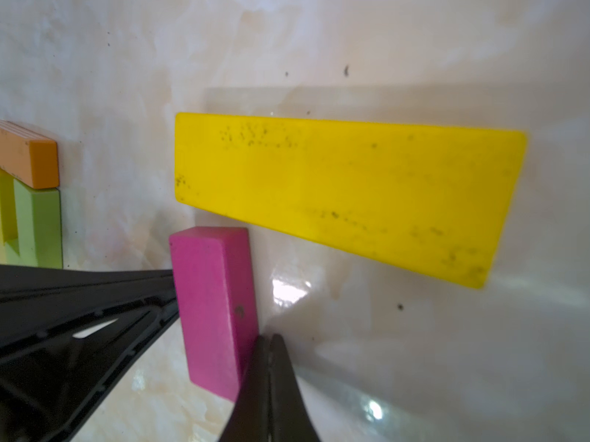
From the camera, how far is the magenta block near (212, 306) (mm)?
87
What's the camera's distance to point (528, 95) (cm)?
6
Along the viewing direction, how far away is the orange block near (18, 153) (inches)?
6
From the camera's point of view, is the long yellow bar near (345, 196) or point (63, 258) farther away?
point (63, 258)
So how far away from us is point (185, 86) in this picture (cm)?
10
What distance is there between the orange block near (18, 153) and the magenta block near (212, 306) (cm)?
17
